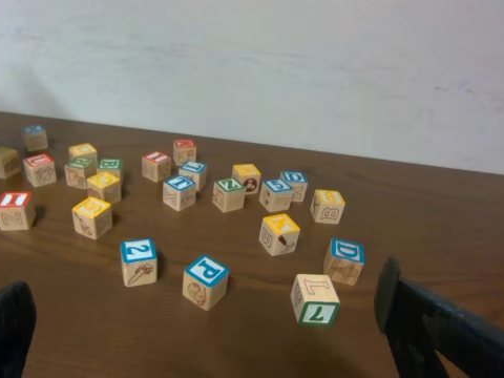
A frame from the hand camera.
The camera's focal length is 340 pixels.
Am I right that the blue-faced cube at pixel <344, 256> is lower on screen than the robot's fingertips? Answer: no
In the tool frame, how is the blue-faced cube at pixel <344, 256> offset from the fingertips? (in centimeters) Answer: right: 13.5; down: 12.4; forward: 19.8
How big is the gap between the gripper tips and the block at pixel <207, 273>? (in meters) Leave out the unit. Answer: 0.202
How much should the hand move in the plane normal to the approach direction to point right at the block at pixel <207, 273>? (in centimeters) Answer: right: 0.3; down: 11.8
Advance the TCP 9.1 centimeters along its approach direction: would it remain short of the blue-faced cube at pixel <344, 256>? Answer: yes
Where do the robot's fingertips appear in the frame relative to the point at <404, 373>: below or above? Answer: above
